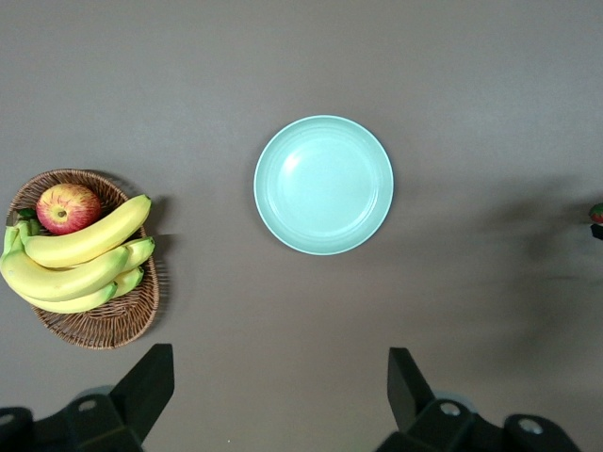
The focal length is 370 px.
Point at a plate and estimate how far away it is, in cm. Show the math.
Location: (323, 181)
Endpoints: (253, 185), (393, 185)
Size in pixels = 393 - 253 = 140 px
Real size: about 19.9 cm
Depth = focal length * real size / size in pixels = 370 * 19.9 / 140 = 52.6 cm
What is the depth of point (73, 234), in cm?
48.2
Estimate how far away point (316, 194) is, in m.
0.540
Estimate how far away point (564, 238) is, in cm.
55.2
